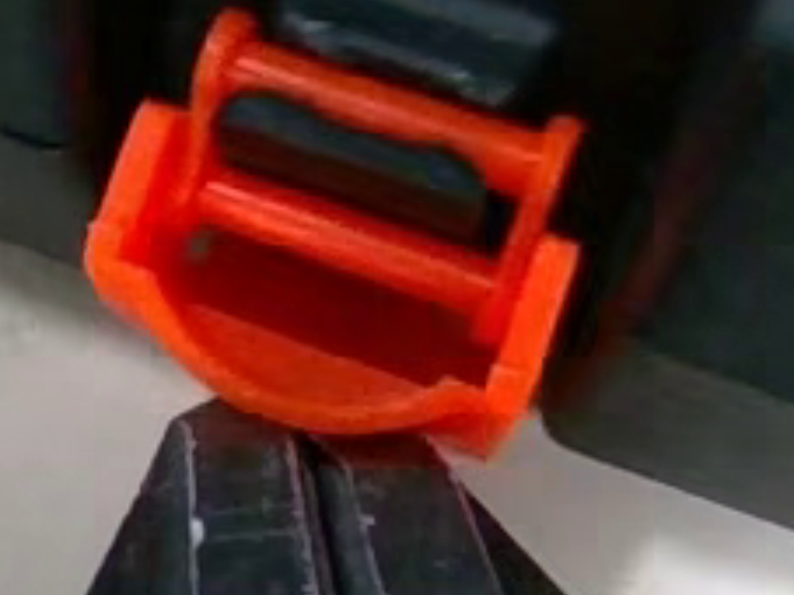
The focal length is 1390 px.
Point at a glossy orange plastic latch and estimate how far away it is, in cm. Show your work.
Pixel: (365, 358)
Edges: (117, 171), (560, 312)
Span in pixels = sqrt((560 - 117)**2 + (312 - 171)**2) = 465 px
True span ~ 2.6 cm
Distance = focal length * true span / span in pixels = 1390 * 2.6 / 465 = 7.8 cm
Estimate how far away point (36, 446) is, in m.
0.120
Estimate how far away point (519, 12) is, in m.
0.072
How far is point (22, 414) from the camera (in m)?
0.121
